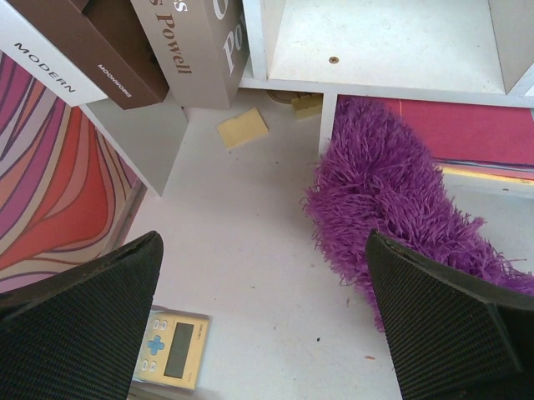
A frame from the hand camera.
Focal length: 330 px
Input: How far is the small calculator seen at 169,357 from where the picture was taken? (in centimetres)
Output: The camera sees the small calculator seen at 169,357 at a depth of 38.4 cm.
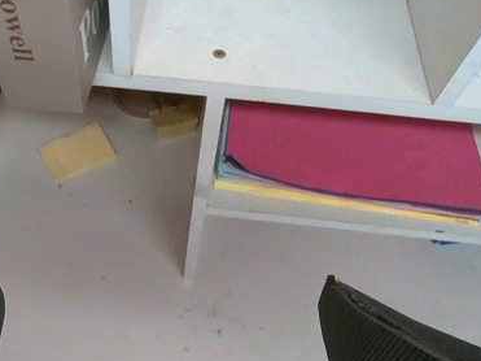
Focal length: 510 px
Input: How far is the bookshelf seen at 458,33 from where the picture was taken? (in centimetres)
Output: The camera sees the bookshelf seen at 458,33 at a depth of 26.9 cm.
